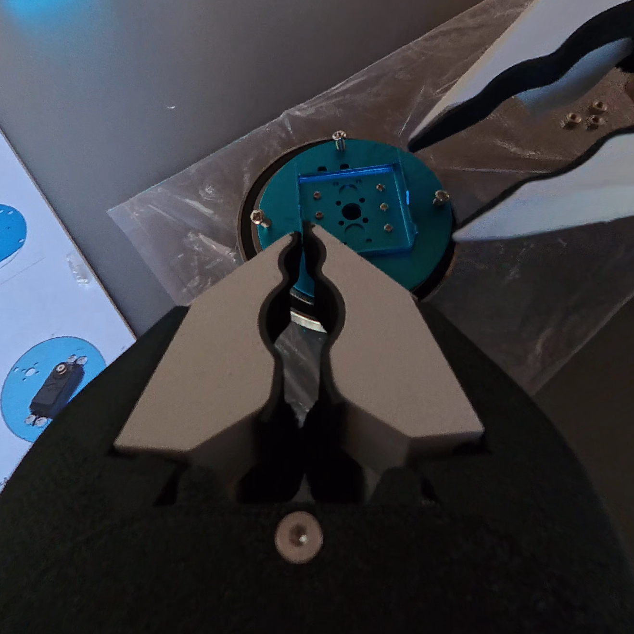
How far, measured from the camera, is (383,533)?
5.5cm

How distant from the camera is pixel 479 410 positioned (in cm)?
7.4

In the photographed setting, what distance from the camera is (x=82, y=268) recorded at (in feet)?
0.548

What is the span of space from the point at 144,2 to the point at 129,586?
29.1 cm

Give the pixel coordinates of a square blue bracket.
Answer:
[350, 211]

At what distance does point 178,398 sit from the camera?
0.074 m

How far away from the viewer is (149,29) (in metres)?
0.207

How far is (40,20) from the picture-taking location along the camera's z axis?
0.205 meters

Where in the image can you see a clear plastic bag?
(496, 306)

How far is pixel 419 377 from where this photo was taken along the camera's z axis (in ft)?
0.260

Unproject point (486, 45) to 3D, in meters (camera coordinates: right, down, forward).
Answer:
(0.101, -0.162, 0.212)

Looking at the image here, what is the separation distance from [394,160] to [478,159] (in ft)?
0.187

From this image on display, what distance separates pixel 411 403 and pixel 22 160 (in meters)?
0.217

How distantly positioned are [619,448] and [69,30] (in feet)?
1.125

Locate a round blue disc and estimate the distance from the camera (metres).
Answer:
(427, 233), 0.155 metres

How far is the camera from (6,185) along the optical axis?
0.579 feet

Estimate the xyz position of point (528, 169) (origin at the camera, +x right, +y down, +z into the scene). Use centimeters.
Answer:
(10.7, -7.7, 19.0)
